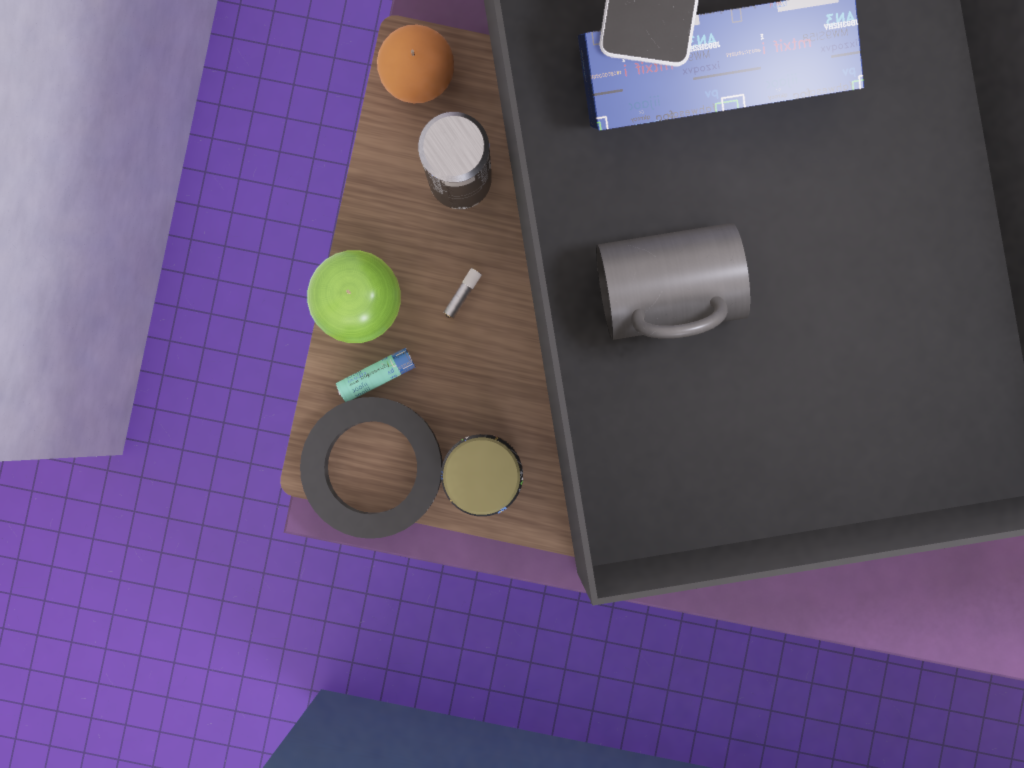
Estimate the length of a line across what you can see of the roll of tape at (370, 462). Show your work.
Physical size ≈ 11.3 cm
Endpoints: (364, 537), (377, 398)
Apparent size = √((377 - 364)² + (537 - 398)²) = 140 px
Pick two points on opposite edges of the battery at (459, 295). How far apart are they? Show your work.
Physical size ≈ 4.4 cm
Endpoints: (447, 316), (476, 271)
Apparent size = √((476 - 447)² + (316 - 271)²) = 54 px
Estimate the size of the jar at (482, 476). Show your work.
Physical size ≈ 6.2 cm
Endpoints: (482, 434), (482, 516)
Apparent size = 516 - 434 = 82 px
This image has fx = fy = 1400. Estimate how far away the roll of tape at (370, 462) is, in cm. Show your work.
Distance from the camera = focal length · physical size / apparent size = 1400 · 11.3 / 140 = 113.0 cm
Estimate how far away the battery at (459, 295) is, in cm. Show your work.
Distance from the camera = focal length · physical size / apparent size = 1400 · 4.4 / 54 = 114.1 cm
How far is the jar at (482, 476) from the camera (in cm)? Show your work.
Distance from the camera = focal length · physical size / apparent size = 1400 · 6.2 / 82 = 105.9 cm
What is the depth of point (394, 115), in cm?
117.7
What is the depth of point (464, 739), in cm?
171.7
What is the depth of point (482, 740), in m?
1.732
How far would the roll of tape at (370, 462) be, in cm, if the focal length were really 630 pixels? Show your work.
Distance from the camera = focal length · physical size / apparent size = 630 · 11.3 / 140 = 50.9 cm
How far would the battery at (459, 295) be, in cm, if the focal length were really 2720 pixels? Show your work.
Distance from the camera = focal length · physical size / apparent size = 2720 · 4.4 / 54 = 221.6 cm
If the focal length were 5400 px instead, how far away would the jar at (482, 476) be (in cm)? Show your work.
Distance from the camera = focal length · physical size / apparent size = 5400 · 6.2 / 82 = 408.3 cm
